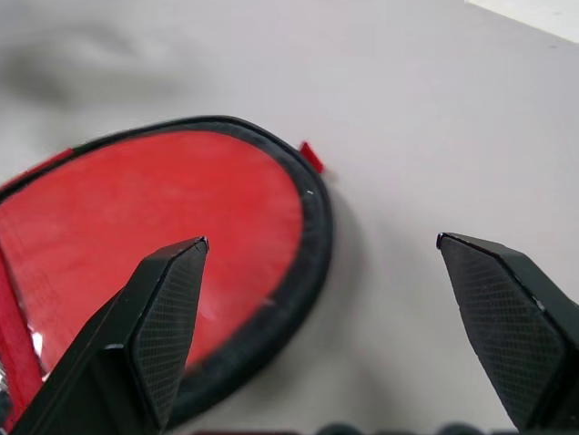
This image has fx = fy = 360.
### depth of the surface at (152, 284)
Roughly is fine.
Looks like 7 centimetres.

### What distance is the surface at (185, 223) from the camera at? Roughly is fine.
19 centimetres or so.

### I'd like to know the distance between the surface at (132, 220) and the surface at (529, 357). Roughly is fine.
roughly 18 centimetres

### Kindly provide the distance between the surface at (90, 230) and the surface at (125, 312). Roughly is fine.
Somewhere around 14 centimetres.

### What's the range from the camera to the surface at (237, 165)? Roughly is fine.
Approximately 21 centimetres.

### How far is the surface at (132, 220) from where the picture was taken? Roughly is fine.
19 centimetres, roughly.

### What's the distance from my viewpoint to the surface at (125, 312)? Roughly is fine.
Estimated at 6 centimetres.

